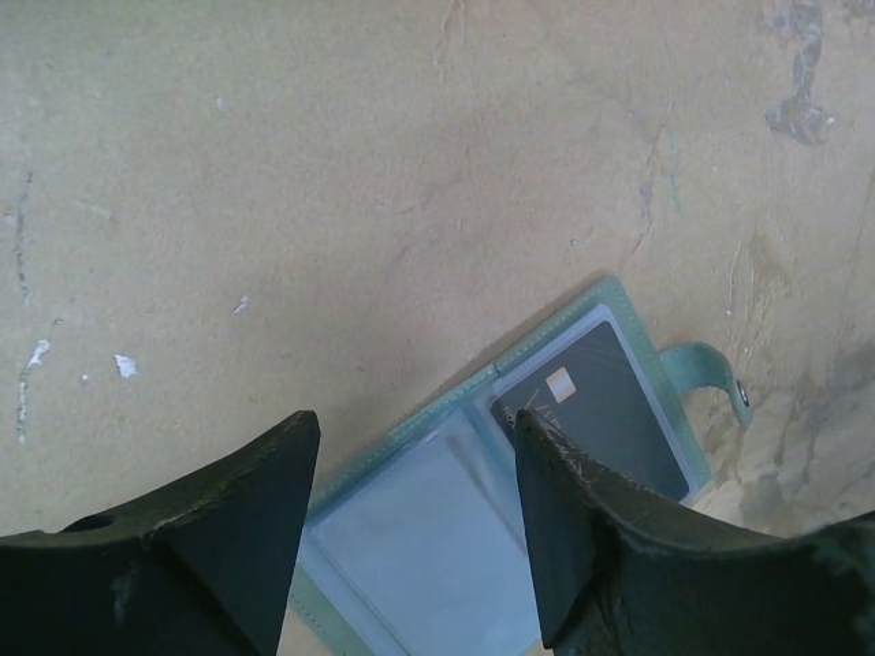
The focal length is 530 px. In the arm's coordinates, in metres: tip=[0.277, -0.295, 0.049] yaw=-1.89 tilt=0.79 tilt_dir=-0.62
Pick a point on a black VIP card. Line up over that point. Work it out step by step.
Black VIP card: pixel (588, 390)
Where the gripper would land: (389, 397)
Gap right in the picture ≈ 0.071 m
Gap up in the picture ≈ 0.000 m
Picture right, in the arm's axes = (cos(yaw), sin(yaw)) = (cos(-1.89), sin(-1.89)) = (-0.314, -0.949)
Picture up, in the arm's axes = (-sin(yaw), cos(yaw)) = (0.949, -0.314)
Move = gap right × picture right + gap up × picture up = 0.071 × (-0.314, -0.949) + 0.000 × (0.949, -0.314) = (-0.022, -0.067) m
New position = tip + move = (0.277, -0.295) + (-0.022, -0.067) = (0.255, -0.362) m
Distance to move = √((-0.022)² + (-0.067)²) = 0.071 m
Lined up already (within 0.02 m)? 0.071 ≥ 0.02, so no
